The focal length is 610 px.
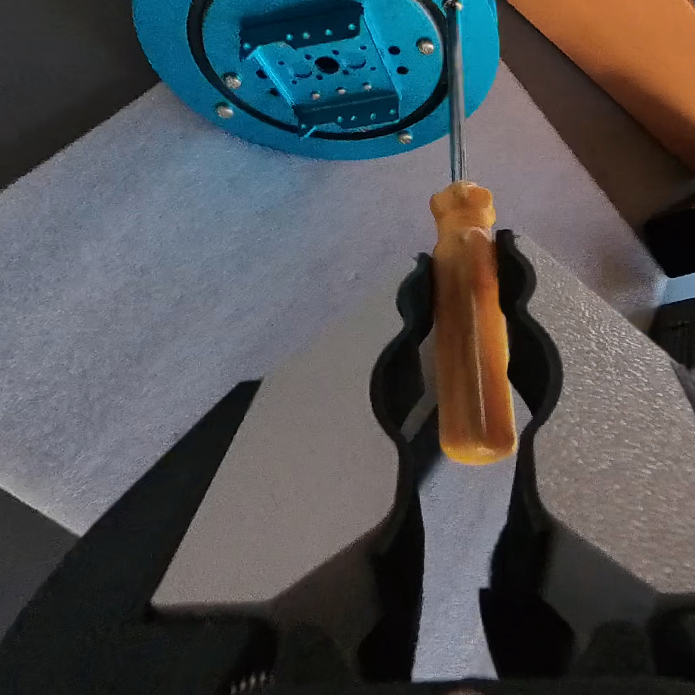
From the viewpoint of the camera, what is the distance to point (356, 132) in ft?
0.785

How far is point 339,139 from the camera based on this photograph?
246 mm

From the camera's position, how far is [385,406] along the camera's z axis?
0.098m

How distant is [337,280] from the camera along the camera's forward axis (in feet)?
0.892

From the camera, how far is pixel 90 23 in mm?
245

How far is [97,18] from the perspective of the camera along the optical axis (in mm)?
246

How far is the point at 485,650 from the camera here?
0.276m
